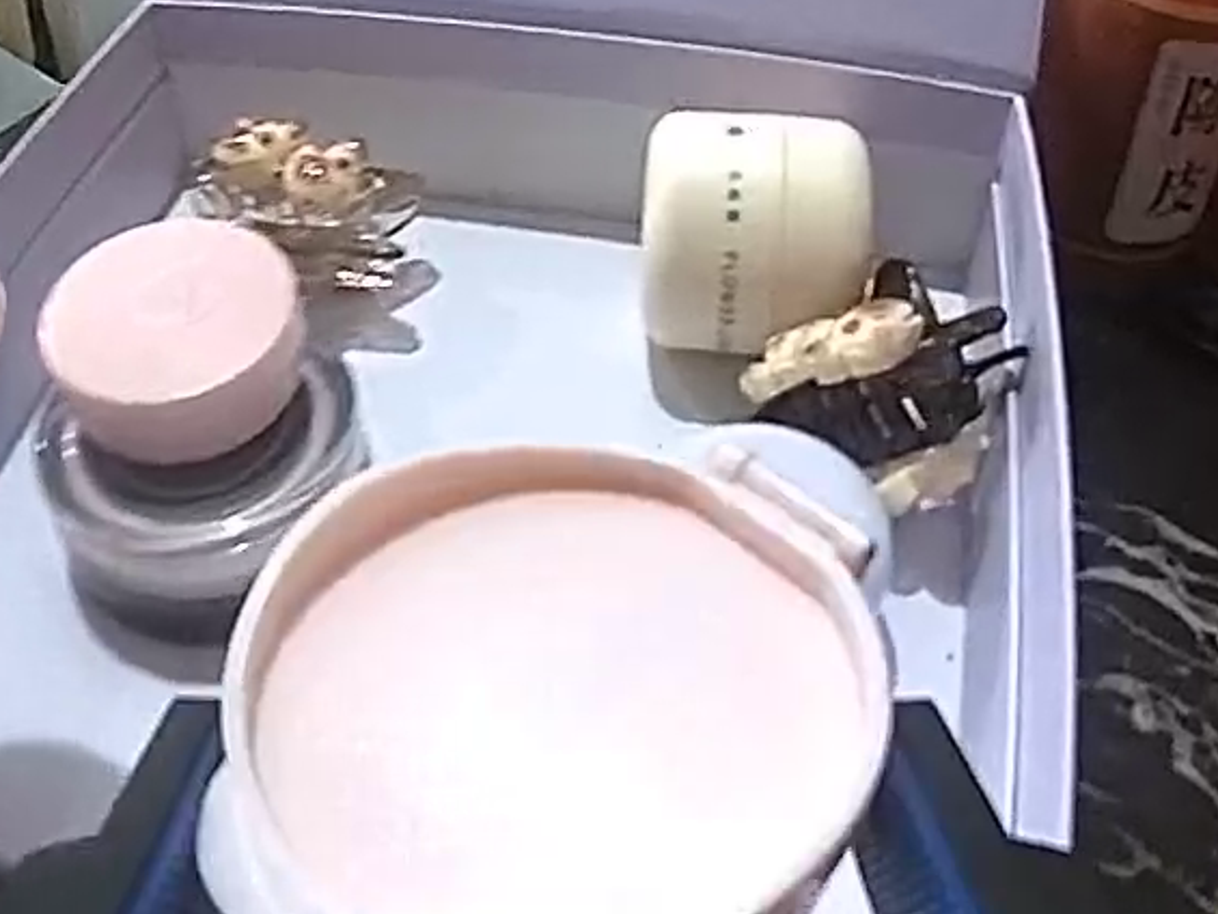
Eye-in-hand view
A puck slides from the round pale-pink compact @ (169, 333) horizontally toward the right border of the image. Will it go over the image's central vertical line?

yes

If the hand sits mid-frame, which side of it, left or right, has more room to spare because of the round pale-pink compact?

right

